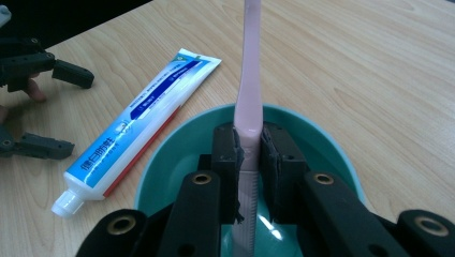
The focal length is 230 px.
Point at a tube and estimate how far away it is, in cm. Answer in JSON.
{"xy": [97, 171], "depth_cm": 18.3}
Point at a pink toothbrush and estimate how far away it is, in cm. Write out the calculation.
Location: (248, 120)
Endpoints: (235, 127), (261, 128)
Size in the image = √((261 - 235)² + (128 - 127)²) = 26 px
True size ≈ 1.0 cm
Depth = focal length · true size / size in the image = 230 · 1.0 / 26 = 8.8 cm
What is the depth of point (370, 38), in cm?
26.8
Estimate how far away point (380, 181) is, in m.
0.18
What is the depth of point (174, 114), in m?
0.24
